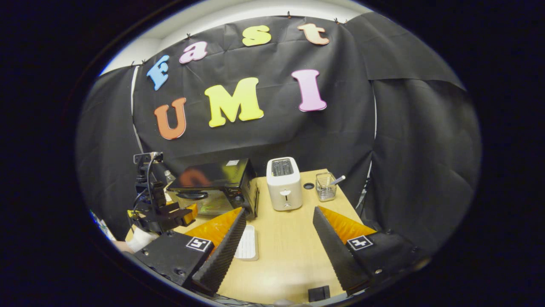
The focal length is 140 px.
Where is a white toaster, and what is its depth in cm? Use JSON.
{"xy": [282, 171], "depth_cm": 51.4}
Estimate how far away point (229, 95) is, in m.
0.73
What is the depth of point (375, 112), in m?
0.70
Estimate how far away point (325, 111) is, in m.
0.74
